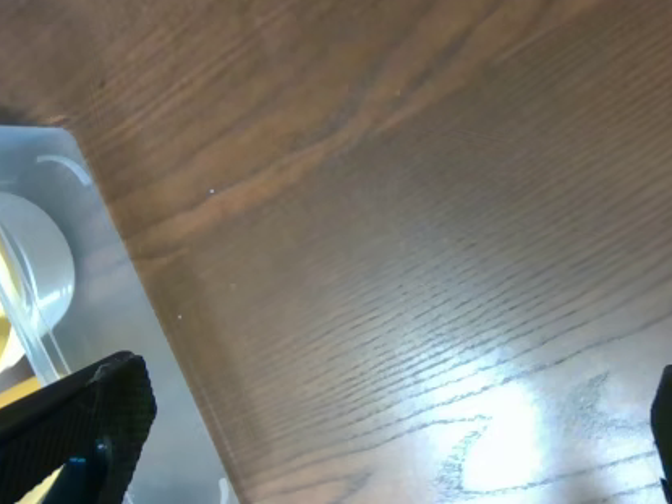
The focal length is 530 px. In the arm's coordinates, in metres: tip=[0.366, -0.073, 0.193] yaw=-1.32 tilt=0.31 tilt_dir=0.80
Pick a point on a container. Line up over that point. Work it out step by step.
Container: pixel (5, 174)
Where the gripper would land: (459, 213)
Gap right in the image ≈ -0.229 m
Gap up in the image ≈ 0.025 m
Image right, in the arm's axes = (cos(yaw), sin(yaw)) = (cos(-1.32), sin(-1.32)) = (0.248, -0.969)
Image up, in the arm's axes = (-sin(yaw), cos(yaw)) = (0.969, 0.248)
Move = gap right × image right + gap up × image up = -0.229 × (0.248, -0.969) + 0.025 × (0.969, 0.248) = (-0.033, 0.228) m
Target = tip + move = (0.366, -0.073) + (-0.033, 0.228) = (0.333, 0.155) m
Distance to move = √((-0.033)² + 0.228²) = 0.230 m
Lined up to begin with (within 0.02 m)? 0.230 ≥ 0.02, so no
